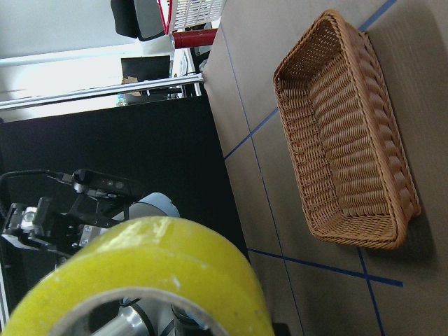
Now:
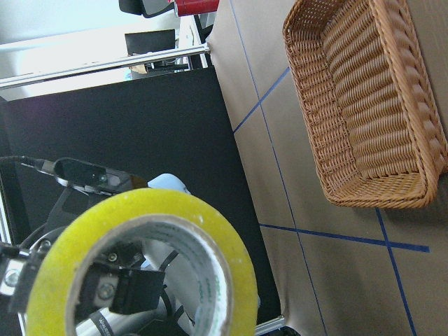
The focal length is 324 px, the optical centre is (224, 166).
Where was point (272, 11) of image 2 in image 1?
[264, 55]
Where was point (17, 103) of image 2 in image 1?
[15, 125]
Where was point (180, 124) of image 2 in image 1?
[173, 150]
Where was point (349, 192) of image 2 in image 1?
[332, 228]
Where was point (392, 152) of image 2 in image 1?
[369, 195]
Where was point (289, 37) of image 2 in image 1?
[279, 85]
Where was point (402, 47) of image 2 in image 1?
[376, 108]
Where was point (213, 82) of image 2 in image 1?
[206, 111]
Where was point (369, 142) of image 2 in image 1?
[350, 183]
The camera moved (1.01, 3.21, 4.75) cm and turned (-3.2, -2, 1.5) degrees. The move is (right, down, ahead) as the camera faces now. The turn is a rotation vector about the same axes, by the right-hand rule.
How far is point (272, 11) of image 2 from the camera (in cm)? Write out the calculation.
Match in image 1: (264, 55)
Lens distortion: small
Corrected for the turn = (264, 55) rotated by (3.2, 2, -1.5) degrees = (273, 33)
Parallax in y = 33 - 11 = 22 px
Pixels from centre = 33 - 166 = -133 px
Depth = (focal length * move down - pixels from centre * move ahead) / parallax = (324 * 3.21 - (-133) * 4.75) / 22 = (1040.04 - (-631.75)) / 22 = 1671.79 / 22 = 76.0 cm
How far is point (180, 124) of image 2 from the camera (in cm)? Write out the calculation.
Match in image 1: (173, 150)
Lens distortion: small
Corrected for the turn = (173, 150) rotated by (3.2, 2, -1.5) degrees = (184, 133)
Parallax in y = 133 - 124 = 9 px, too small to triangulate
Estimated depth ~ 138.0 cm
